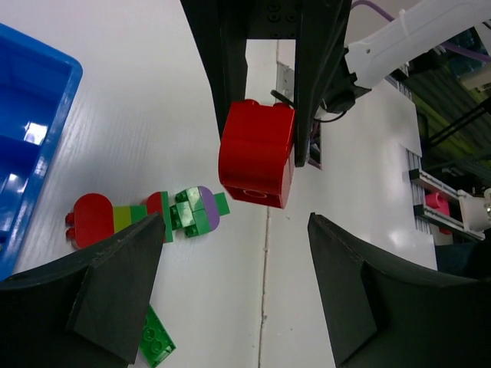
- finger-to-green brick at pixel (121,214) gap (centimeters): 23
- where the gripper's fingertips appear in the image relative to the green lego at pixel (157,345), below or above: above
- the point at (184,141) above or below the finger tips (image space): above
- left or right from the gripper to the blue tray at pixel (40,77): left
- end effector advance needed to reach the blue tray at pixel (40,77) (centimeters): 20
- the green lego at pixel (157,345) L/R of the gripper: left
